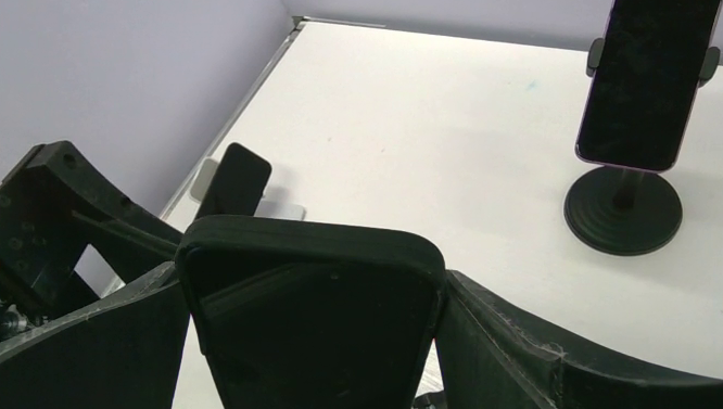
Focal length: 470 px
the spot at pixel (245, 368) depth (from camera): 0.137 m
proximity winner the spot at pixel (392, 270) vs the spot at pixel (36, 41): the spot at pixel (392, 270)
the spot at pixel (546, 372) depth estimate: 0.075 m
